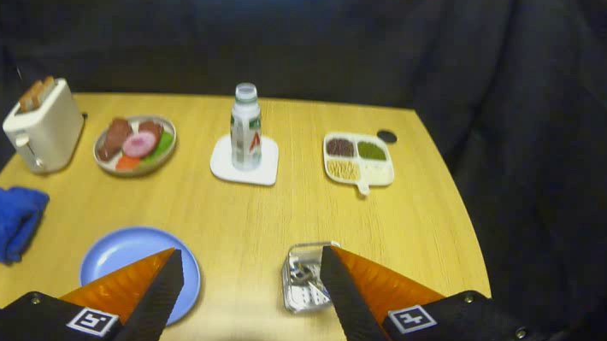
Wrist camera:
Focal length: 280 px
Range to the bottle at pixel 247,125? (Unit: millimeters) Around 458 mm.
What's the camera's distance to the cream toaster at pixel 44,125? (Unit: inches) Around 15.4 in.
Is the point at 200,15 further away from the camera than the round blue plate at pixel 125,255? Yes.
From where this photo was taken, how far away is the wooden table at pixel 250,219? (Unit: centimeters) Around 48.4 cm.
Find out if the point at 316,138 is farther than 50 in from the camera No.
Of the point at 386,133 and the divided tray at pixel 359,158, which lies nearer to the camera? The divided tray at pixel 359,158.
